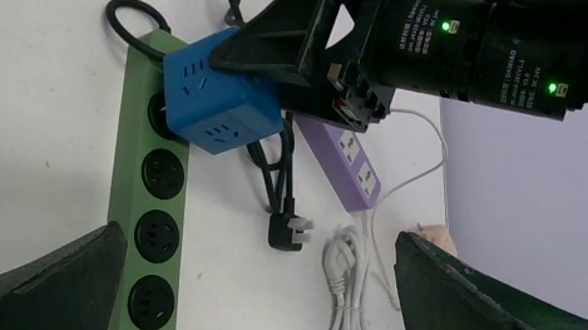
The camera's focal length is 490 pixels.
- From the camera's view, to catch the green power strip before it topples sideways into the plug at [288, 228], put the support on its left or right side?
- right
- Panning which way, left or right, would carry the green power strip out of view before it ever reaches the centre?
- right
